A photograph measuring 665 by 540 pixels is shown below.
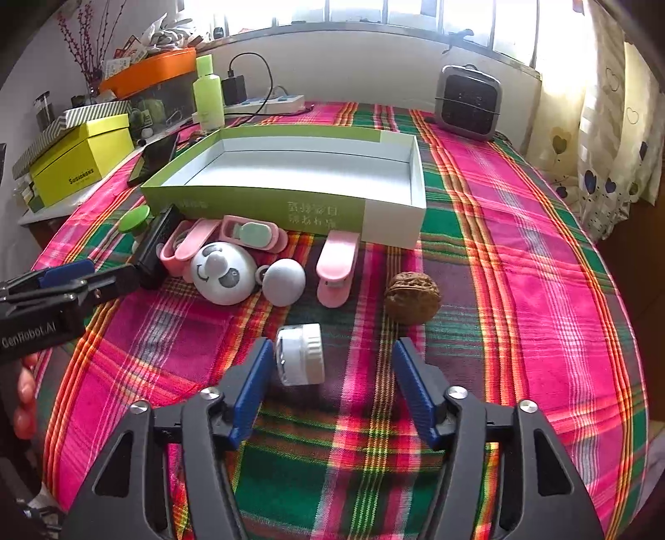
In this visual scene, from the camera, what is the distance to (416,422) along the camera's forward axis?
7.9 cm

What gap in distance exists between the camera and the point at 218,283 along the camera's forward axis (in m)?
0.134

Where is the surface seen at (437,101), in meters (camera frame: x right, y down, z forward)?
(0.190, -0.316, 0.348)

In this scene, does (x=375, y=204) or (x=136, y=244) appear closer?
(x=375, y=204)

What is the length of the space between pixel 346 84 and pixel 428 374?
2.230 feet

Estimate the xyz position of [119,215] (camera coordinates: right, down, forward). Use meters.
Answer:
(-0.251, -0.076, 0.220)

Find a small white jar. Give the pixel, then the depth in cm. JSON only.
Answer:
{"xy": [299, 352], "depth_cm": 10.0}

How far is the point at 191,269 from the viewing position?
137 millimetres

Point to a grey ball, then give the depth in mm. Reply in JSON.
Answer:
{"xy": [285, 280], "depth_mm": 130}

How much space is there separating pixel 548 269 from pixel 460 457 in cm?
19.6

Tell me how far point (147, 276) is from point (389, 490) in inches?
7.23

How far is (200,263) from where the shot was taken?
0.137 metres

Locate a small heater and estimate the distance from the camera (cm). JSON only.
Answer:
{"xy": [467, 102], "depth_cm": 31.4}

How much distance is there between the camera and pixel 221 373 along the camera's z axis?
0.117 meters

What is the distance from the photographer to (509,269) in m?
0.160

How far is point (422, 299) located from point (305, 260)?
0.080 meters

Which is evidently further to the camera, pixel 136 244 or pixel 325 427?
pixel 136 244

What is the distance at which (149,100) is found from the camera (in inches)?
15.65

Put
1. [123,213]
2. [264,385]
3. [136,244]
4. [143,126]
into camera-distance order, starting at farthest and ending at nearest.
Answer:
[143,126]
[123,213]
[136,244]
[264,385]

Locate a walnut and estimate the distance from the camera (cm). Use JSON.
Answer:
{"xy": [411, 296], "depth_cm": 12.2}

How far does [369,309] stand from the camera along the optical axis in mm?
142

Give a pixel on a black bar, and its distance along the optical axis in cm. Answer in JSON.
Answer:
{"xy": [155, 254], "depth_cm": 14.7}
